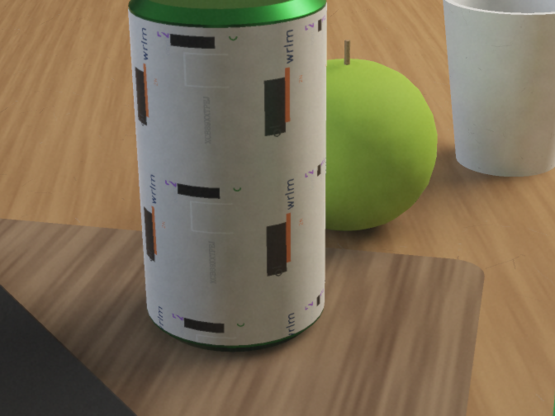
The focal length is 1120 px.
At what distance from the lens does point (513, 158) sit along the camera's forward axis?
1.761 feet

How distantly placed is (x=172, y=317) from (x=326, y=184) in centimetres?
9.4

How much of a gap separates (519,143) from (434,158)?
0.080 meters

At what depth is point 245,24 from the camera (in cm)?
34.3

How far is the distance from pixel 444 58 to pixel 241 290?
39.6 cm

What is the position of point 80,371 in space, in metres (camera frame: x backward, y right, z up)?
(-0.359, -0.064, -0.053)

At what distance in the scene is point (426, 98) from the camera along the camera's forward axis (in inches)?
25.82

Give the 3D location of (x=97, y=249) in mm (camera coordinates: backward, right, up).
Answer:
(-471, -76, -18)

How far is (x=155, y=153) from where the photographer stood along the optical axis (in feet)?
1.215

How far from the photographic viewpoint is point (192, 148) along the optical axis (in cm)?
36.0

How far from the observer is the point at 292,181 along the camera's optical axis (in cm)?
37.1

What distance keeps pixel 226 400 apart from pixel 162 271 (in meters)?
0.053

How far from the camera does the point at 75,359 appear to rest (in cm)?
36.6

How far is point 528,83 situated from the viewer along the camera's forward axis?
0.517 metres

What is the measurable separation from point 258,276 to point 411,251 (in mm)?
109

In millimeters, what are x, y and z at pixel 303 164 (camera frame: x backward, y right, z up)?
(-373, 9, 14)

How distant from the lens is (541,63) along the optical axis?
1.682 ft
